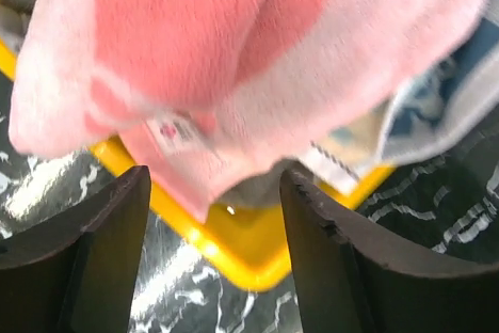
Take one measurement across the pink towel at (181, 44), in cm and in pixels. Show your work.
Physical size ≈ 19.3 cm
Edges: (25, 44), (457, 44)
Size in pixels = 457 - 25 = 432 px
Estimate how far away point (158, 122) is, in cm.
22.7
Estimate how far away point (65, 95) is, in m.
0.181
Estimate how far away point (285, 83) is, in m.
0.196
